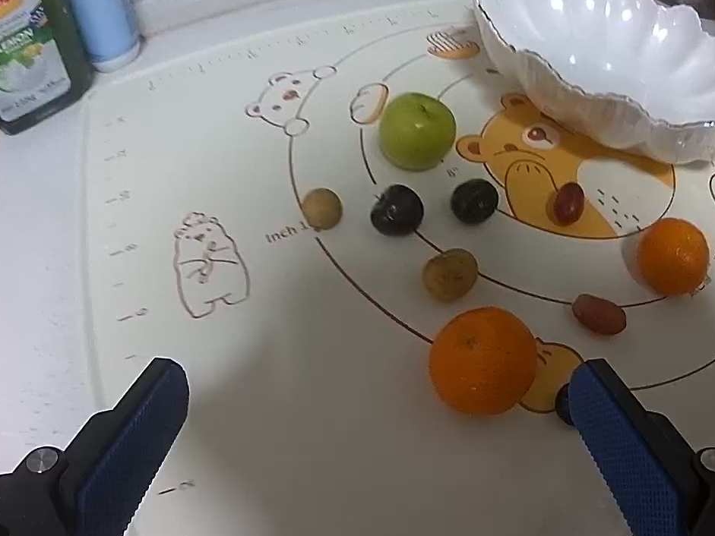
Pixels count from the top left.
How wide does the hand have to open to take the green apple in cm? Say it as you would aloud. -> five centimetres
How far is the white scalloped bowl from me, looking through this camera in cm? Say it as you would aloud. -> forty centimetres
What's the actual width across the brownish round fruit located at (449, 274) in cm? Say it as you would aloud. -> three centimetres
